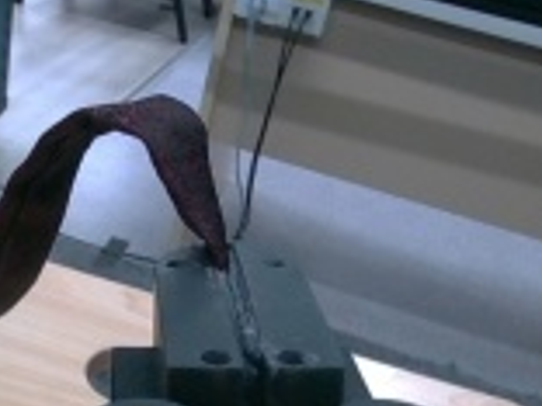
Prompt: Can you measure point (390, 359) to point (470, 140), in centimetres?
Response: 49.8 centimetres

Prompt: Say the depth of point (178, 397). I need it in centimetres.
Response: 8.1 centimetres

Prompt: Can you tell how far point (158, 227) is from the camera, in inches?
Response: 74.2 inches

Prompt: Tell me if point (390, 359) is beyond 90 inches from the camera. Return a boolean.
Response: false

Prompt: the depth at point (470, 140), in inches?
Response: 59.4 inches

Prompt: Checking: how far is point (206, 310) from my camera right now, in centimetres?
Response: 9.4 centimetres

